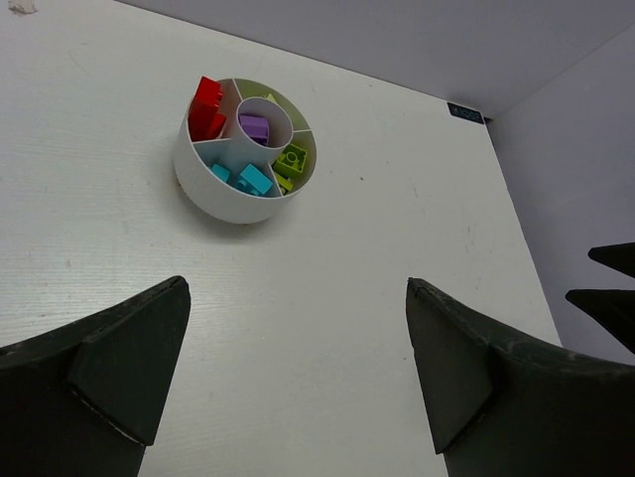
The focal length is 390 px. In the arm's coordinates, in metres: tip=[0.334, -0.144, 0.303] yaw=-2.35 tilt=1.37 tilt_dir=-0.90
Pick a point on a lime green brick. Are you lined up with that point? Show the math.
Lime green brick: at (290, 164)
Where the gripper would land if lowered straight down: (155, 373)
Offset right in the image ≈ 0.092 m
Offset up in the image ≈ 0.223 m
Image right, in the arm's axes = (cos(yaw), sin(yaw)) = (cos(-2.35), sin(-2.35)) = (-0.703, -0.711)
Image up, in the arm's axes = (-sin(yaw), cos(yaw)) = (0.711, -0.703)
Move = offset right × image right + offset up × image up = 0.092 × (-0.703, -0.711) + 0.223 × (0.711, -0.703) = (0.094, -0.222) m
Goal = tip + move = (0.334, -0.144) + (0.094, -0.222) = (0.428, -0.366) m
Distance to move = √(0.094² + (-0.222)²) = 0.241 m
Lined up (within 0.02 m)? 0.241 ≥ 0.02, so no
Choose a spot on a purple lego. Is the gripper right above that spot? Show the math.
Purple lego: at (254, 126)
Where the gripper would land if lowered straight down: (155, 373)
Offset right in the image ≈ 0.040 m
Offset up in the image ≈ 0.240 m
Image right, in the arm's axes = (cos(yaw), sin(yaw)) = (cos(-2.35), sin(-2.35)) = (-0.703, -0.711)
Image up, in the arm's axes = (-sin(yaw), cos(yaw)) = (0.711, -0.703)
Move = offset right × image right + offset up × image up = 0.040 × (-0.703, -0.711) + 0.240 × (0.711, -0.703) = (0.143, -0.197) m
Goal = tip + move = (0.334, -0.144) + (0.143, -0.197) = (0.477, -0.341) m
Distance to move = √(0.143² + (-0.197)²) = 0.243 m
Lined up (within 0.02 m)? 0.243 ≥ 0.02, so no
